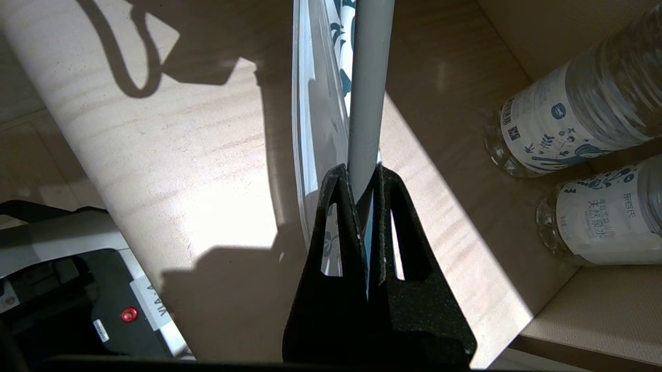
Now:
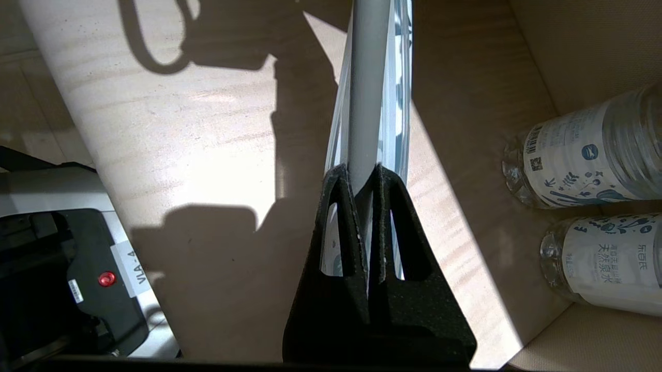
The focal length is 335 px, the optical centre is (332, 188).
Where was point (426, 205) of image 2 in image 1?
[414, 189]
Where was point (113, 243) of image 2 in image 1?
[131, 279]
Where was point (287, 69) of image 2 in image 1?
[263, 78]
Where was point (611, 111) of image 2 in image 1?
[571, 69]
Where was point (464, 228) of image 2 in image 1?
[455, 205]
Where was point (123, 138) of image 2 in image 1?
[118, 159]
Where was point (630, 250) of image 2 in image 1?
[617, 201]
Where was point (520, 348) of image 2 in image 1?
[530, 318]
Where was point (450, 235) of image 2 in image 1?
[442, 214]
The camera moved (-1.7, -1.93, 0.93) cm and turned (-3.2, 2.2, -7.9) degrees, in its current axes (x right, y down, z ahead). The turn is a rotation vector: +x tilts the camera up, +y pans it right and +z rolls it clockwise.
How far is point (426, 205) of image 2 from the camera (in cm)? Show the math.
Same point in image 1: (414, 189)
Lens distortion: small
With the camera's turn undone = (414, 189) rotated by (3.2, -2.2, 7.9) degrees = (401, 181)
Parallax in x = 401 - 426 = -25 px
Pixels from centre = 401 - 332 = 69 px
Depth = (focal length * move right - pixels from centre * move ahead) / parallax = (335 * (-1.7) - 69 * 0.93) / (-25) = (-569.5 - 64.17) / (-25) = -633.67 / (-25) = 25.3 cm
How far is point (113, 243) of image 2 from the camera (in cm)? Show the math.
Same point in image 1: (131, 279)
Lens distortion: small
With the camera's turn undone = (131, 279) rotated by (3.2, -2.2, 7.9) degrees = (106, 232)
Parallax in y = 232 - 243 = -11 px
Pixels from centre = 232 - 188 = 44 px
Depth = (focal length * move down - pixels from centre * move ahead) / parallax = (335 * (-1.93) - 44 * 0.93) / (-11) = (-646.55 - 40.92) / (-11) = -687.47 / (-11) = 62.5 cm
